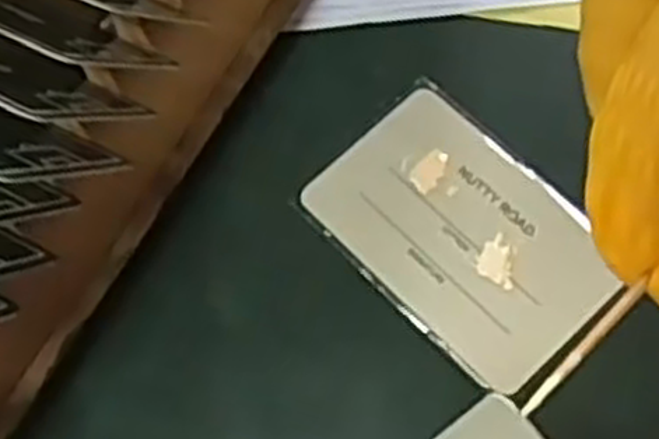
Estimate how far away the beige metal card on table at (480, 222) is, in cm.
30.8
